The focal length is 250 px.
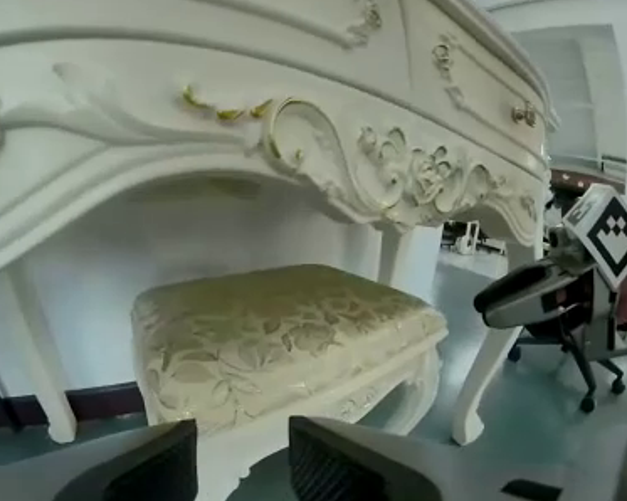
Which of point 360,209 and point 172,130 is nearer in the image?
point 172,130

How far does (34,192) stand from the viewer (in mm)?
57

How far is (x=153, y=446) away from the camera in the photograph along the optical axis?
0.052m

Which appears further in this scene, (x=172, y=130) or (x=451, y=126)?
(x=451, y=126)

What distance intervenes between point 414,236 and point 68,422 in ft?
3.795

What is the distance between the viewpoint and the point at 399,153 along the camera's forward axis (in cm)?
16.6

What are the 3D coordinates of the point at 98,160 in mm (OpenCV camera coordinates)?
(-75, -37, 71)

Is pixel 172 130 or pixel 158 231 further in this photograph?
pixel 158 231

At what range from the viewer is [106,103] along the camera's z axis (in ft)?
0.226

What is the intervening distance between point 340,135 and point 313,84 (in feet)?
0.096

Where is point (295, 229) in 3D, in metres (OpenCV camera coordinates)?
(-0.045, -0.053, 0.647)

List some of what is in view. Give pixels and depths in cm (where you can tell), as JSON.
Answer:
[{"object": "ornate white table", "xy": [118, 94], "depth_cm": 7.1}, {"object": "stool", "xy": [284, 337]}]

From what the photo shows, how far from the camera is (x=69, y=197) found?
7.1 cm

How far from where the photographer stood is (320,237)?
70.1 cm

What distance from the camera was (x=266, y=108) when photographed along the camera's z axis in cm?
11.2

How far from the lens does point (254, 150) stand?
0.368 ft

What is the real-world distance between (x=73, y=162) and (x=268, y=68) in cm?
9.4

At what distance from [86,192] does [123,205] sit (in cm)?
40.9
